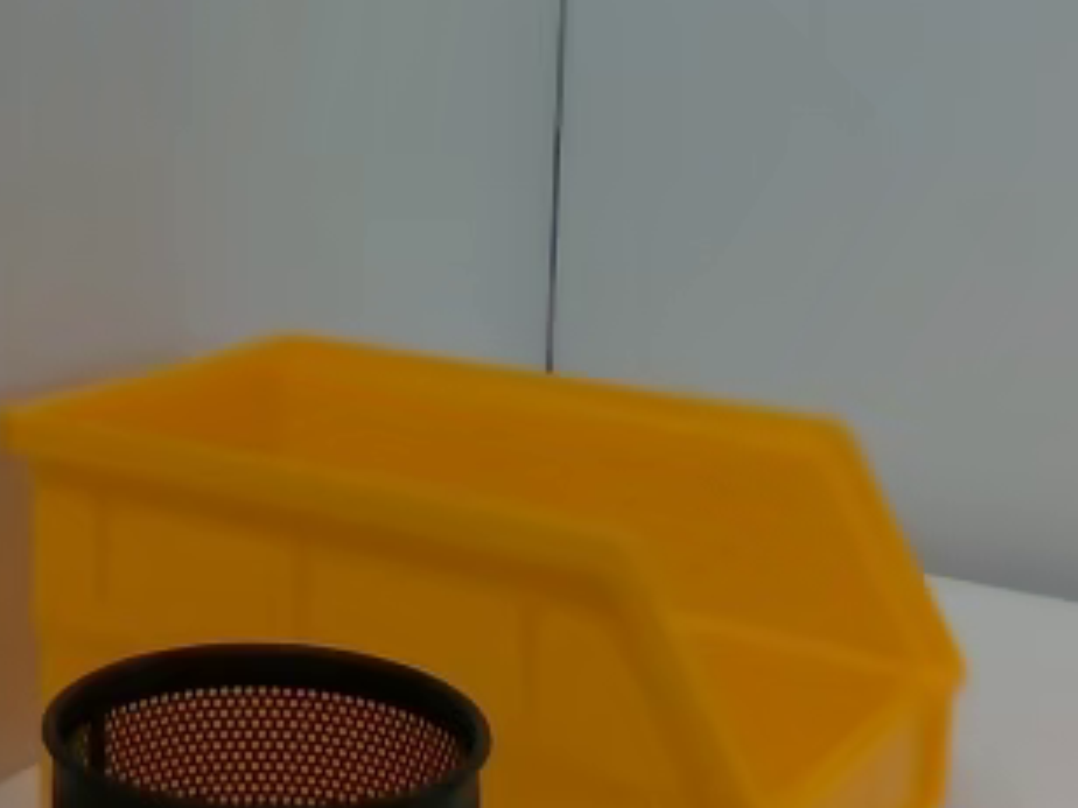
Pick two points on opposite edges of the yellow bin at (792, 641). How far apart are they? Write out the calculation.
Real size ≈ 23.5 cm
Edges: (36, 580), (945, 722)
Size in the image = sqrt((945 - 36)^2 + (722 - 580)^2) = 920 px
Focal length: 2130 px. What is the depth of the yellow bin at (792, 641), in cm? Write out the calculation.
Depth = focal length * real size / size in the image = 2130 * 23.5 / 920 = 54.4 cm
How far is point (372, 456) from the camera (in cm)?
64.8
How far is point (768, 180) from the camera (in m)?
0.901
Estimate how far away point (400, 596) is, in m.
0.501
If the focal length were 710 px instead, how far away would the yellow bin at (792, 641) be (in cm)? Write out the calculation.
Depth = focal length * real size / size in the image = 710 * 23.5 / 920 = 18.1 cm
